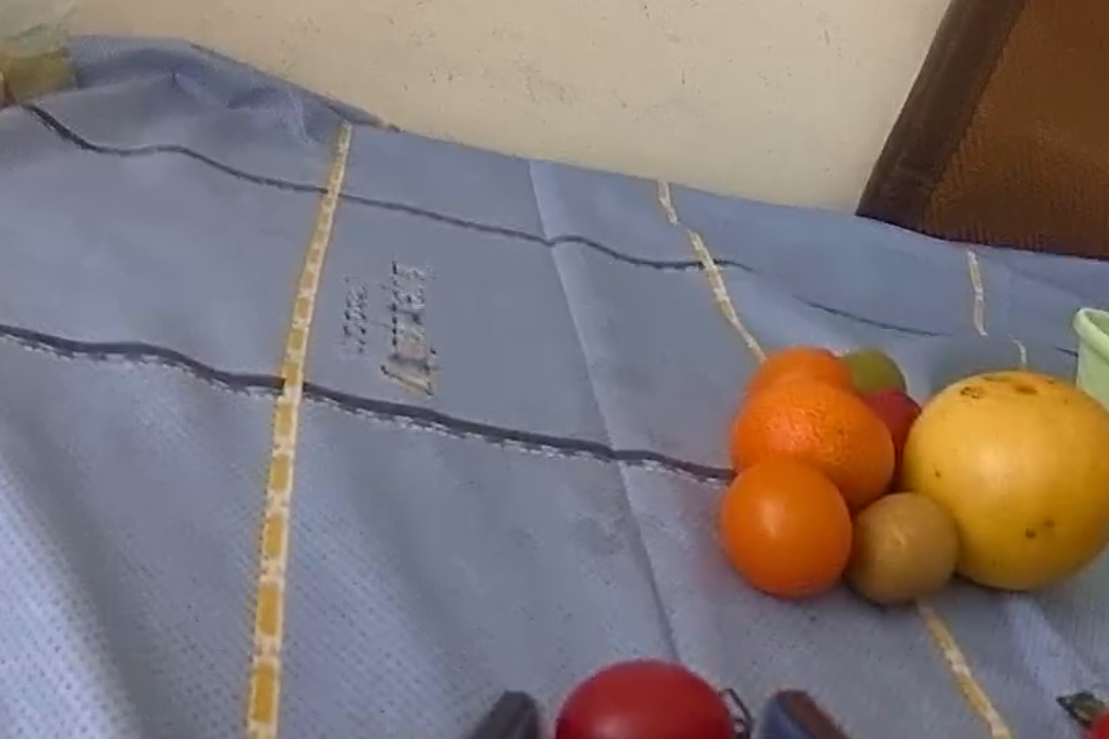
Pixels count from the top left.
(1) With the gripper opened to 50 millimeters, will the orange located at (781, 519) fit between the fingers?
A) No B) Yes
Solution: B
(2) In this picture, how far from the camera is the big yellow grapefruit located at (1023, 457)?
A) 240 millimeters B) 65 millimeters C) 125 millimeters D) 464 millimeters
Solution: A
